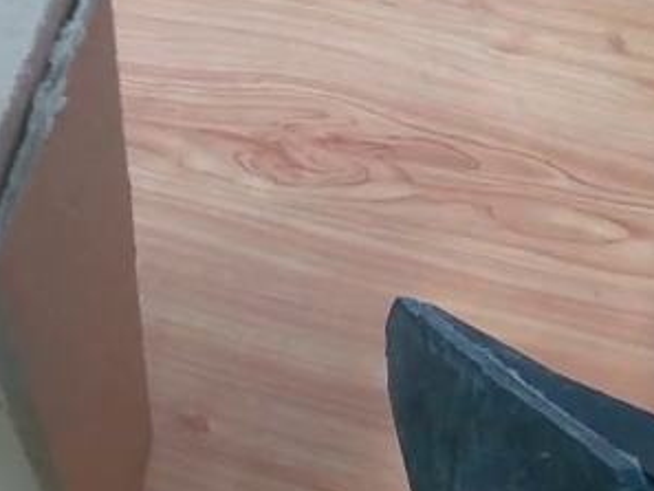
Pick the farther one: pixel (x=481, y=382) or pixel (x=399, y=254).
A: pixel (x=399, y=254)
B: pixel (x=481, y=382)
A
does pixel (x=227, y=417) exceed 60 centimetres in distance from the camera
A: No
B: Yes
A
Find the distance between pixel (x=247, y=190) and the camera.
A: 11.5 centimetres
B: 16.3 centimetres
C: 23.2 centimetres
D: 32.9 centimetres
D
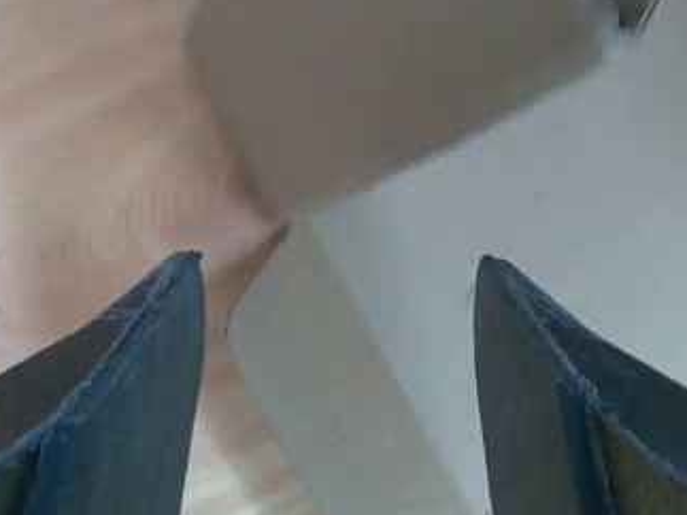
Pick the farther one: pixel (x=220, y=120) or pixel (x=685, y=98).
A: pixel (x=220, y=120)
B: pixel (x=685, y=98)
B
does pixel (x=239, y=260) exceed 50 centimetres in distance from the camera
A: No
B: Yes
A
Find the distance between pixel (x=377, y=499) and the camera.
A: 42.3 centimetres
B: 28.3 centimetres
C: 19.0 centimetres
B
